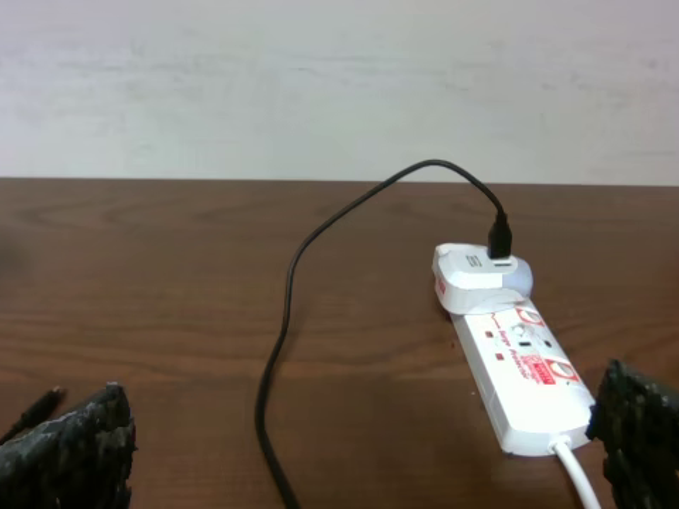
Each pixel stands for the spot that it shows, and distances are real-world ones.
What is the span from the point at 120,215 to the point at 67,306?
16.8 centimetres

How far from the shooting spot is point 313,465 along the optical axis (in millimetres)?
265

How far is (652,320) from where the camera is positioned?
379mm

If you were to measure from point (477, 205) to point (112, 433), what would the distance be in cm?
52.6

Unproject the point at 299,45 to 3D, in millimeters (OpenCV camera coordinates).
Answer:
(-46, -242, 530)

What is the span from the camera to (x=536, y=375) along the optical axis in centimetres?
28.7

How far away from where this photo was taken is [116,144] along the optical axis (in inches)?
23.25

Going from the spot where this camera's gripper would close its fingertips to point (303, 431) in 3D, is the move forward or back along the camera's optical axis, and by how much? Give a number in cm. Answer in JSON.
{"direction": "forward", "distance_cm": 18.9}

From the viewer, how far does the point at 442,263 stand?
0.35 meters

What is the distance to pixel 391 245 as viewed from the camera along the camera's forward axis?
478 millimetres

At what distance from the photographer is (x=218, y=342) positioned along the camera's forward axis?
35.0 cm

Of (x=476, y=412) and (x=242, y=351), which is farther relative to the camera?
(x=242, y=351)

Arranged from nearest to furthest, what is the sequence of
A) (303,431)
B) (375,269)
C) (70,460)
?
(70,460) < (303,431) < (375,269)

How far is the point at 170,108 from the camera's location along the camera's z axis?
566 mm

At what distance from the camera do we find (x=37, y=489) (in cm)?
7.1

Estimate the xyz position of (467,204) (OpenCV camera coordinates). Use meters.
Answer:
(0.159, -0.062, 0.565)

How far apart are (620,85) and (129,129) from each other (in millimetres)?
616

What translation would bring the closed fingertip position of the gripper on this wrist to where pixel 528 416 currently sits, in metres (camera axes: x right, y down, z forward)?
(0.109, 0.061, 0.170)

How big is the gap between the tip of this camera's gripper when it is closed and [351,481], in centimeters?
18.6

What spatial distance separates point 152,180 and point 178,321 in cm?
30.9

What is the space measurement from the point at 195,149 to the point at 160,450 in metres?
0.42

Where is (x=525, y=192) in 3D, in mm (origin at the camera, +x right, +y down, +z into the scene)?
(246, -81, 600)

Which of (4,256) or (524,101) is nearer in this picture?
(4,256)

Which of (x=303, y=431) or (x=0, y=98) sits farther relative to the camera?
(x=0, y=98)

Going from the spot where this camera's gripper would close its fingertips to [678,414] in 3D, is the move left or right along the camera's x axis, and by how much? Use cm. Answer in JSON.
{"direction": "right", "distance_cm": 5.0}

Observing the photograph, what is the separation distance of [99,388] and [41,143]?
0.42 meters

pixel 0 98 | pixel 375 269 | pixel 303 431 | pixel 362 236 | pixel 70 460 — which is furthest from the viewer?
pixel 0 98
